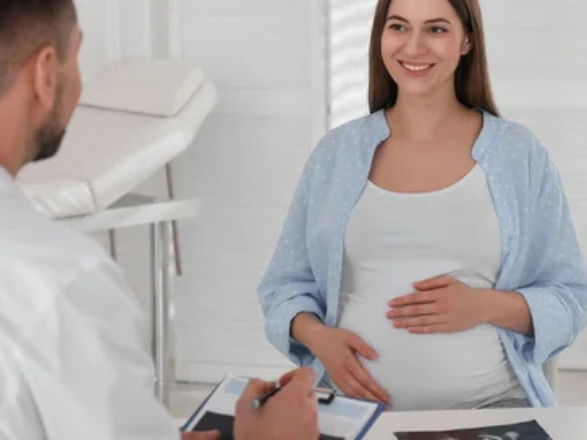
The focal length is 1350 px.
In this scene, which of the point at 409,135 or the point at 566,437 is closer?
the point at 566,437

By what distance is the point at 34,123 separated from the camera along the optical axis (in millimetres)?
1210

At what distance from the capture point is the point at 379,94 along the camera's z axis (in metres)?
2.40

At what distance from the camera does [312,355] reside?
228 cm

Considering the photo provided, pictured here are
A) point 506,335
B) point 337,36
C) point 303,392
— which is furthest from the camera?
point 337,36

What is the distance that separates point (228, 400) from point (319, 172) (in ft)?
2.32

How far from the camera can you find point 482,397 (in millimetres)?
2158

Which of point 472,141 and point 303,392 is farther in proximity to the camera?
point 472,141

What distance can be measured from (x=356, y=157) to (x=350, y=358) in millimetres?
362

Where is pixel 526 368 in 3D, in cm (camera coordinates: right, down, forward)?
(38, 24, 219)

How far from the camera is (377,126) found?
234 centimetres

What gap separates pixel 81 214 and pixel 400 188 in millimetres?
1339

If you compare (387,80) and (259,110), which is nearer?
(387,80)

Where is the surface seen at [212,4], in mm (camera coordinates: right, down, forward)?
(-255, -681, 4278)

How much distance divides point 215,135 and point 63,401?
10.7 ft

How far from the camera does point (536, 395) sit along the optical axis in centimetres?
218

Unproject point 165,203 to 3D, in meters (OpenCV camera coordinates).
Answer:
(-0.34, -0.05, 3.65)

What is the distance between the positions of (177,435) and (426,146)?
3.82 ft

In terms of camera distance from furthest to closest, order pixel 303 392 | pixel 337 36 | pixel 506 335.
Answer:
pixel 337 36 > pixel 506 335 > pixel 303 392

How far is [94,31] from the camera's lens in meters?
4.41

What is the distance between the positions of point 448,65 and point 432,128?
0.37ft

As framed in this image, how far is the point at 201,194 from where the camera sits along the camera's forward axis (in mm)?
4375

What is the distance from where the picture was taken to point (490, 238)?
220cm
